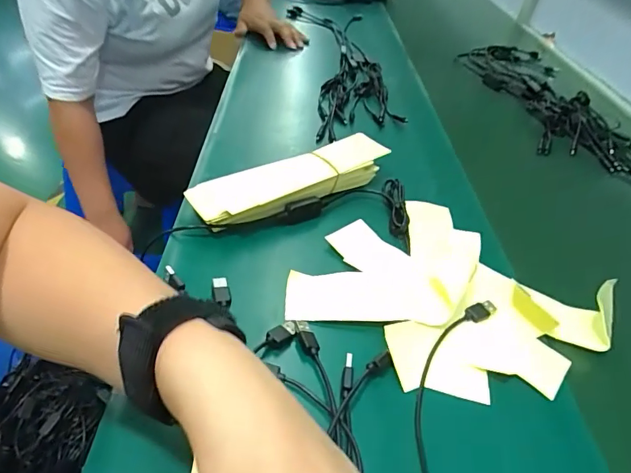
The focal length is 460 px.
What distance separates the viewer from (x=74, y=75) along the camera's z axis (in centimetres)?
74.5

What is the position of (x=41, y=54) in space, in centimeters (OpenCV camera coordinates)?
(-45.4, -30.1, 72.2)

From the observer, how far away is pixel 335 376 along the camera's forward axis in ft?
1.123

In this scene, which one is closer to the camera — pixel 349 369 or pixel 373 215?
pixel 349 369

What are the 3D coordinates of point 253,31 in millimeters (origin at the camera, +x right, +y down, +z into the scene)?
(-126, -414, 917)

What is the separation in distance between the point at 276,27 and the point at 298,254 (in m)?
0.631

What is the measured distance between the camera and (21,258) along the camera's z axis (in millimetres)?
241

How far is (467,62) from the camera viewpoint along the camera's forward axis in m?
1.083

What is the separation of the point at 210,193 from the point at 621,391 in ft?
2.017

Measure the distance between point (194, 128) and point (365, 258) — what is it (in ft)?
1.982

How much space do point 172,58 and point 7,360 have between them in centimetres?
73.3

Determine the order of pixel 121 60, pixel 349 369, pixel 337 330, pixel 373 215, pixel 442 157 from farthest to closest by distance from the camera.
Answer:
pixel 121 60
pixel 442 157
pixel 373 215
pixel 337 330
pixel 349 369

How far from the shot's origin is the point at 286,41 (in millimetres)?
915

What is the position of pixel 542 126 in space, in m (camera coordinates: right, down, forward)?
(0.365, -0.178, 0.777)

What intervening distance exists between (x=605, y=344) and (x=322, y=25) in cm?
89.2

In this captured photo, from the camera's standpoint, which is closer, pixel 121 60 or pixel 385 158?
pixel 385 158

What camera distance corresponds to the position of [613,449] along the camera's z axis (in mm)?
677

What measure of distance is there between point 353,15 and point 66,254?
1114 mm

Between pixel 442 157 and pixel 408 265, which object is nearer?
pixel 408 265

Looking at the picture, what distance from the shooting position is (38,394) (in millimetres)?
857

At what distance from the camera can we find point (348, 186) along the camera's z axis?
1.769ft

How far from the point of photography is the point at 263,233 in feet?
1.530

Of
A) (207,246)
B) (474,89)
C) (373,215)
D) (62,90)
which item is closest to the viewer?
(207,246)
